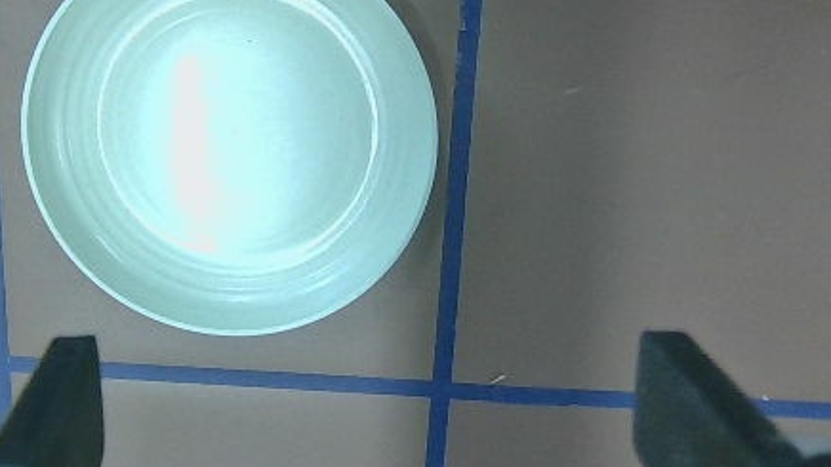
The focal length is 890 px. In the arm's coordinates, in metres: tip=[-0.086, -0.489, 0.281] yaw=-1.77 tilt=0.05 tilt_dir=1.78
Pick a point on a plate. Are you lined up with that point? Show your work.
Plate: pixel (231, 109)
Going straight down, the gripper lands at: (367, 88)
Offset right in the picture ≈ -0.066 m
Offset up in the picture ≈ -0.011 m
Picture right, in the arm's axes = (cos(yaw), sin(yaw)) = (cos(-1.77), sin(-1.77)) = (-0.198, -0.980)
Picture up, in the arm's axes = (-sin(yaw), cos(yaw)) = (0.980, -0.198)
Move = offset right × picture right + offset up × picture up = -0.066 × (-0.198, -0.980) + (-0.011) × (0.980, -0.198) = (0.002, 0.067) m
Goal = tip + move = (-0.086, -0.489) + (0.002, 0.067) = (-0.084, -0.422) m
Distance to move = √(0.002² + 0.067²) = 0.067 m
Lined up (within 0.02 m)? 0.067 ≥ 0.02, so no
